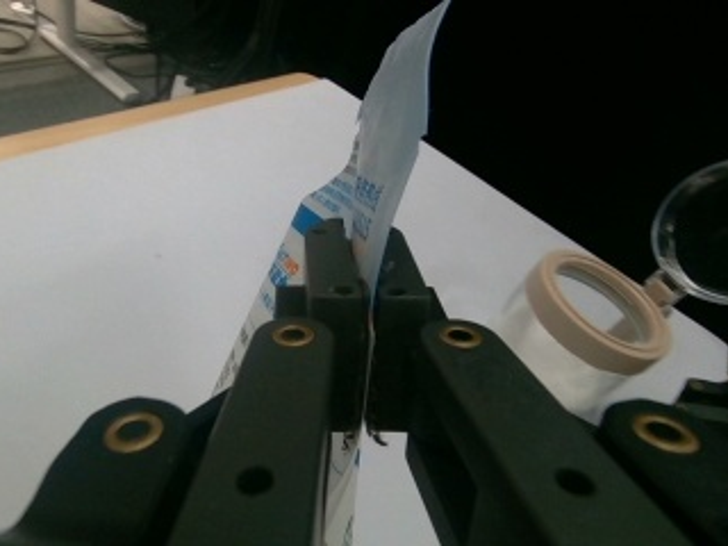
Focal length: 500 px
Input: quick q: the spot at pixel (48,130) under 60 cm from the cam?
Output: yes
